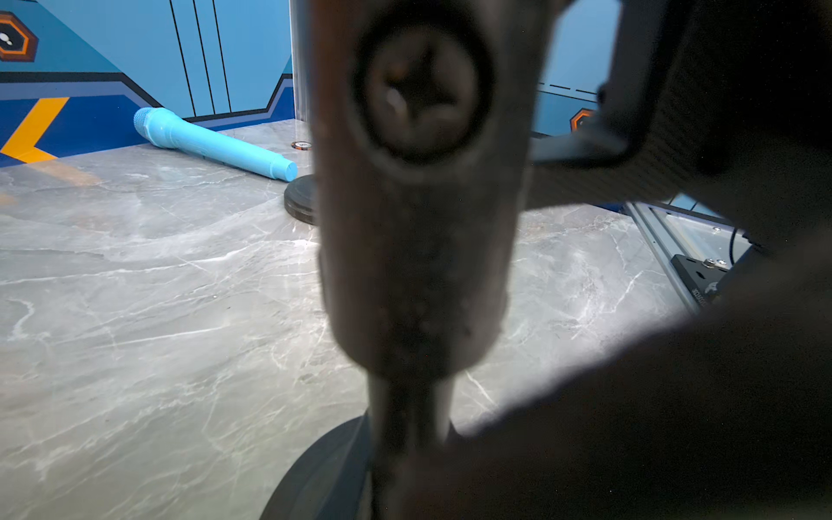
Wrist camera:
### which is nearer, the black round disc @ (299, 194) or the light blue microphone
black round disc

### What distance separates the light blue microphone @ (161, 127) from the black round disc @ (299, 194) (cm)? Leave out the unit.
23.4

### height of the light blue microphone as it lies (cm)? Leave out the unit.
4.4

